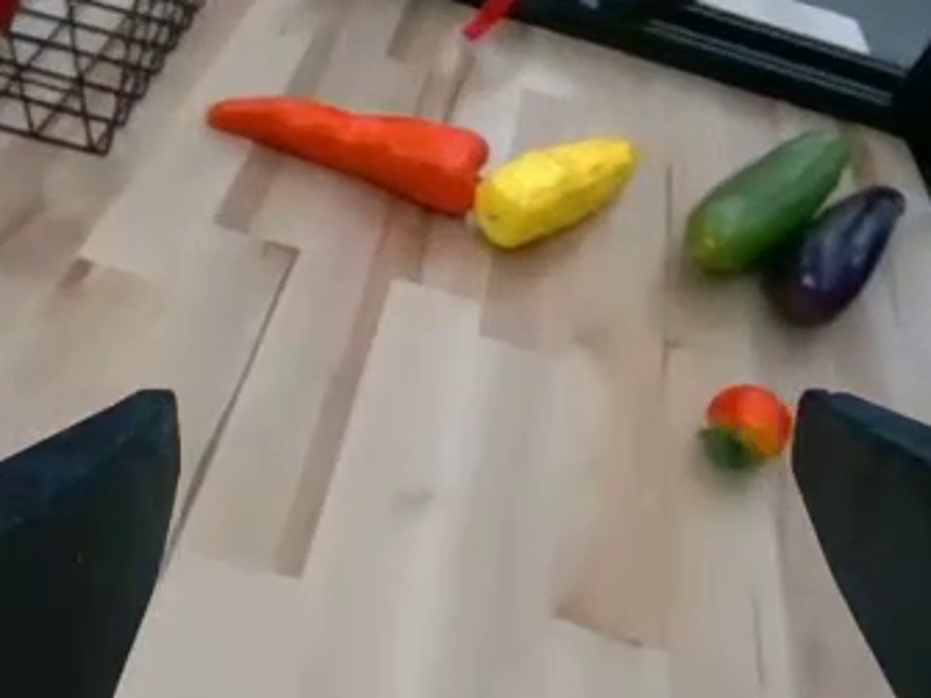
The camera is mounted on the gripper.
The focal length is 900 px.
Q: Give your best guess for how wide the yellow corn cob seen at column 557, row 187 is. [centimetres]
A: approximately 4.1 cm
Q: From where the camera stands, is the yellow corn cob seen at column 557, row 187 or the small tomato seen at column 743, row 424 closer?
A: the small tomato
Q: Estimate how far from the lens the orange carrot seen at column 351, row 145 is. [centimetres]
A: approximately 44.7 cm
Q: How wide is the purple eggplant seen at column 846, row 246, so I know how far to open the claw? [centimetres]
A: approximately 3.7 cm
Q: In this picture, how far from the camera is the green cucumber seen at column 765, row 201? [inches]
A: approximately 18.4 in
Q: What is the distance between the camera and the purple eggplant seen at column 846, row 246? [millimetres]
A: approximately 455 mm
